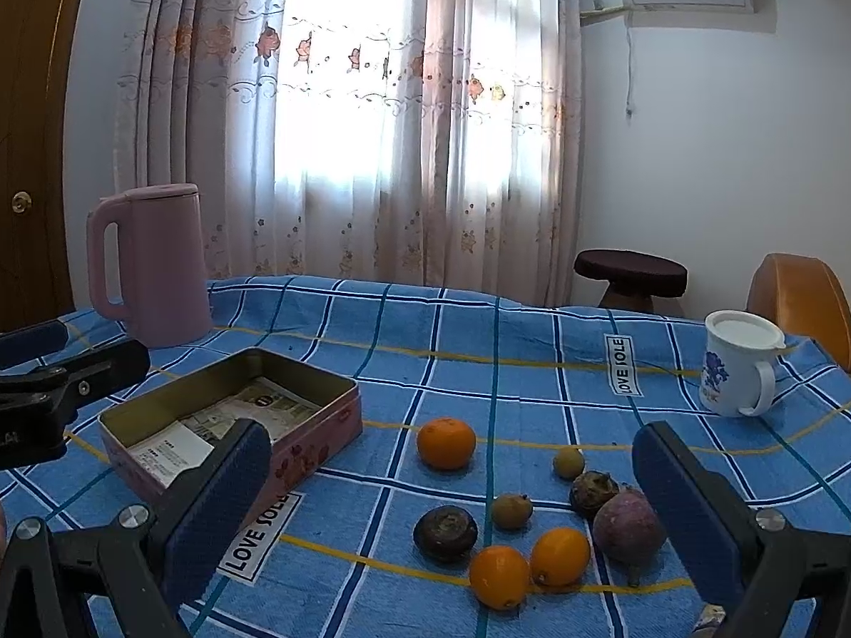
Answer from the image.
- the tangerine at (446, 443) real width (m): 0.05
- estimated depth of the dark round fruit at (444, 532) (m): 0.24
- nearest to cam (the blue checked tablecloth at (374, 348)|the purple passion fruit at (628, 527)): purple passion fruit
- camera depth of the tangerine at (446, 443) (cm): 33
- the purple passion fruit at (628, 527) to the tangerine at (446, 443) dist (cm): 16
